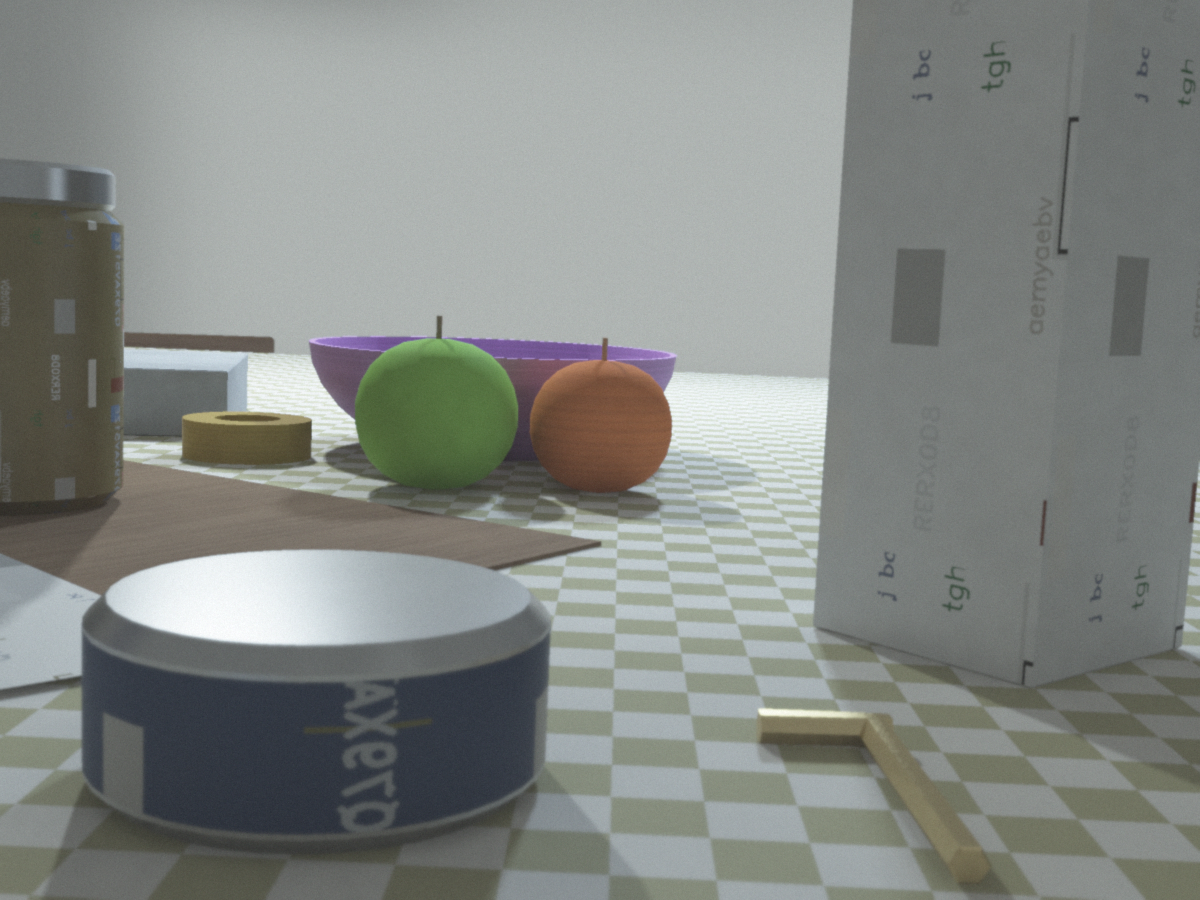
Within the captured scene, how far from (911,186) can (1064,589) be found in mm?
109

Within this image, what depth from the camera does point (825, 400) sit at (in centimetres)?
120.7

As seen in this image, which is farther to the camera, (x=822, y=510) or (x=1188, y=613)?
(x=1188, y=613)

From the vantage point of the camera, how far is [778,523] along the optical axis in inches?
22.34

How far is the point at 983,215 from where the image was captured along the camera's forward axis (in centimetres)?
34.6

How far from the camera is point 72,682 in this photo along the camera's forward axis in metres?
0.31

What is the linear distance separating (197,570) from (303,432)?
41.8 centimetres

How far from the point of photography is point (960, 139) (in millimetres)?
350

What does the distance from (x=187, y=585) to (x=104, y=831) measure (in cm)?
4.7

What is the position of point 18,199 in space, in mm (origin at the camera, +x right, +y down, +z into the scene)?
(-202, -87, 486)

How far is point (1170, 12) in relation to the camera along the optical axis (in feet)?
1.13

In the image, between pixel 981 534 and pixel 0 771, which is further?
pixel 981 534

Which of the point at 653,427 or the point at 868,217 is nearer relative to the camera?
the point at 868,217

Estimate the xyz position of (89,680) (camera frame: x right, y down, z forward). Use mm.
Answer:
(-87, 39, 239)

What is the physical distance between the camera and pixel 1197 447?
1.252 ft

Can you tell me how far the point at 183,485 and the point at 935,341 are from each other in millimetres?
348

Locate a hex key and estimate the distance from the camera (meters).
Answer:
(895, 770), 0.266 meters

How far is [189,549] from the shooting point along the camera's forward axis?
1.497ft
